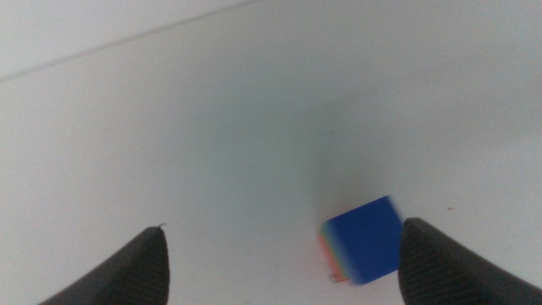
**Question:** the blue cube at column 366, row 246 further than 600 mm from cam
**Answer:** Nope.

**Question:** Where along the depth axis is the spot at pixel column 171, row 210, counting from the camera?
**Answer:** It's roughly 44.0 cm from the lens.

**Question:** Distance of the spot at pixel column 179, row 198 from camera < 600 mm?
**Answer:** Yep.

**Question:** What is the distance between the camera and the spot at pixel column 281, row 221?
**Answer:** Around 42.7 cm.

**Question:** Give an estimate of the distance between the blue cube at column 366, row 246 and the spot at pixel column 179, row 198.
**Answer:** I'd say 24.4 cm.

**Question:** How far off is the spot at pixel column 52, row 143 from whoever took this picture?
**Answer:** The depth is 47.2 cm.

